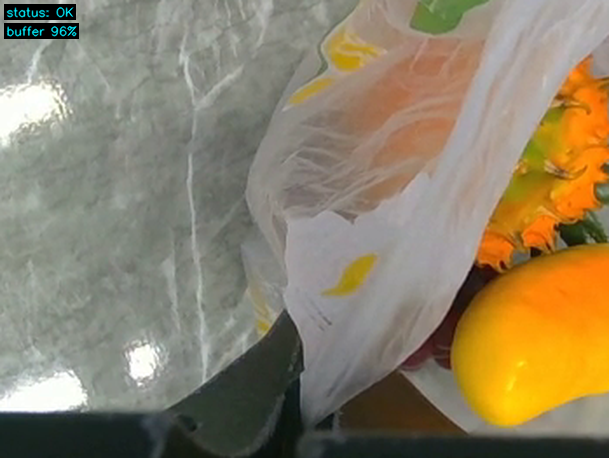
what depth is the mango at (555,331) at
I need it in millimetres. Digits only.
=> 269
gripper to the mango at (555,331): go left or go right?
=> right
